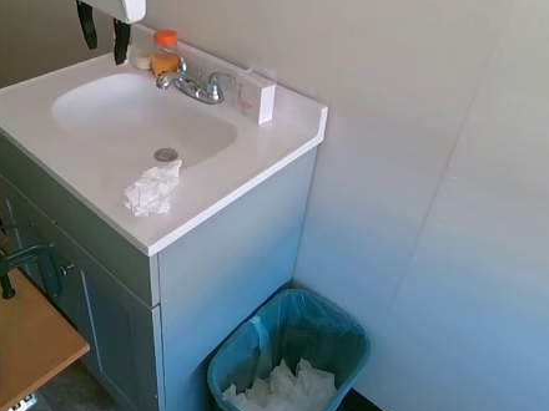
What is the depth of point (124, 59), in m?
0.916
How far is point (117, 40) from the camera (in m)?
0.875
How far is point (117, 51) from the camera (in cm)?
89.2
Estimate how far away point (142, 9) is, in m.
0.827
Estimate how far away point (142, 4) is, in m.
0.824
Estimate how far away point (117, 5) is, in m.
0.822
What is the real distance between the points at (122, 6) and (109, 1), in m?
0.038
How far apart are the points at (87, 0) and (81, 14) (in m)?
0.052
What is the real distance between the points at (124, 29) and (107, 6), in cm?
4.7
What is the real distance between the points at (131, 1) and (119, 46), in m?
0.106
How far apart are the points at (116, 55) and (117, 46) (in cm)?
1.9
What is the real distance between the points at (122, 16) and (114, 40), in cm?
6.9
